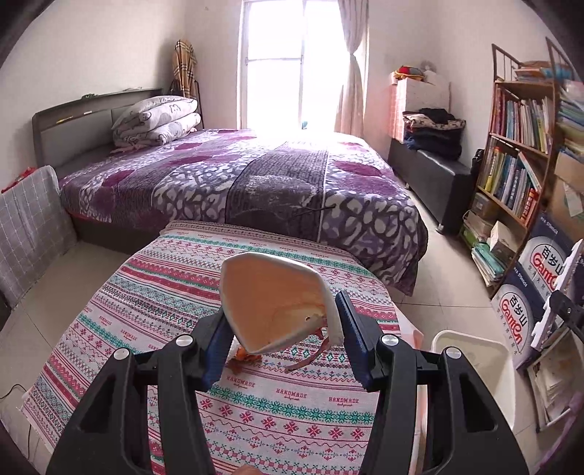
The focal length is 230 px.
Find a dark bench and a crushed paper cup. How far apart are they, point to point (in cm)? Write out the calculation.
Dark bench: pixel (434, 178), depth ~ 115.7 cm
Crushed paper cup: pixel (269, 292), depth ~ 10.1 cm
Gap across the image ~ 102.4 cm
Depth gap = 115.7 - 10.1 = 105.6 cm
Straight-line distance = sqrt(gap across the image**2 + depth gap**2) = sqrt(102.4**2 + 105.6**2) = 147.1 cm
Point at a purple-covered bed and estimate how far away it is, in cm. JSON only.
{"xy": [256, 175], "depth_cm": 65.7}
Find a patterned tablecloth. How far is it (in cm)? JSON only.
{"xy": [256, 402], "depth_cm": 23.6}
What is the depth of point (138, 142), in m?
1.32
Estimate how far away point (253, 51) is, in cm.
191.1
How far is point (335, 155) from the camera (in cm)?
95.9
